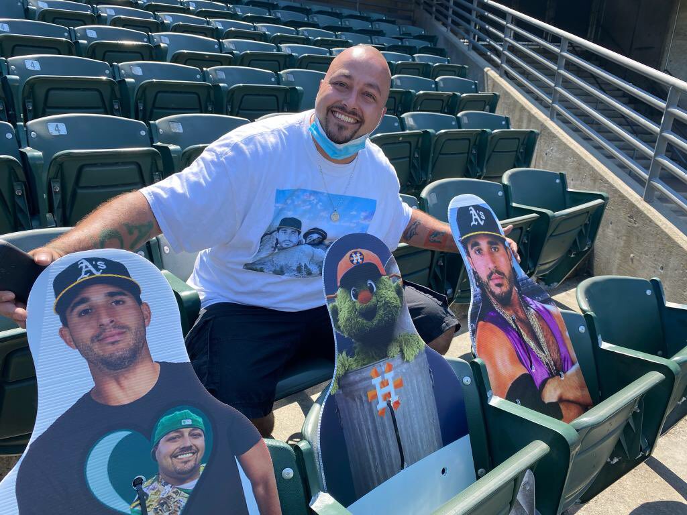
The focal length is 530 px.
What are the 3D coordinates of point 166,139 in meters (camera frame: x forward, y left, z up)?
(3.08, 1.02, 0.69)

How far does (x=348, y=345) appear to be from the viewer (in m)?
1.34

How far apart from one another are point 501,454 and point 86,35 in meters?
5.37

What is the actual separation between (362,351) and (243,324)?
0.48 m

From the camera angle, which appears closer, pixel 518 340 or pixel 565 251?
pixel 518 340

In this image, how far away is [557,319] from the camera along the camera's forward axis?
1.92 metres

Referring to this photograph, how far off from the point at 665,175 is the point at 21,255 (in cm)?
780

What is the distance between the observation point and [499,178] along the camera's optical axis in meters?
4.79

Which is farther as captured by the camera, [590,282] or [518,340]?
[590,282]

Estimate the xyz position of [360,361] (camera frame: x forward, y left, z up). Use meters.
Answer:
(1.35, -0.04, -0.26)

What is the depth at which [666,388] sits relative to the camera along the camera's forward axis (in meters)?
1.64

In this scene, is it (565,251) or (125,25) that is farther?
(125,25)

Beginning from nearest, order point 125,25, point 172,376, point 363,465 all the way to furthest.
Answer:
point 172,376 < point 363,465 < point 125,25

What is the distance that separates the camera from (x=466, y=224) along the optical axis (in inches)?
75.2

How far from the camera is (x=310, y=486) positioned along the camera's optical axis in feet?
3.52

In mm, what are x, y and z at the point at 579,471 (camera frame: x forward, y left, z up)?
(1445, -641, -581)

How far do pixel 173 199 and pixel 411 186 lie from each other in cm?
284

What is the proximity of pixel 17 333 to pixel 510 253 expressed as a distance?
62.1 inches

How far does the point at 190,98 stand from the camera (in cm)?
398

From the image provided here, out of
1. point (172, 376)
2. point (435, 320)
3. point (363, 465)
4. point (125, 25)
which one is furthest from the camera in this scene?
point (125, 25)

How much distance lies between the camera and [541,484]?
1320mm

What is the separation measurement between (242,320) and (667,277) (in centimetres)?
314

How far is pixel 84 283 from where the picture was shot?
96 centimetres
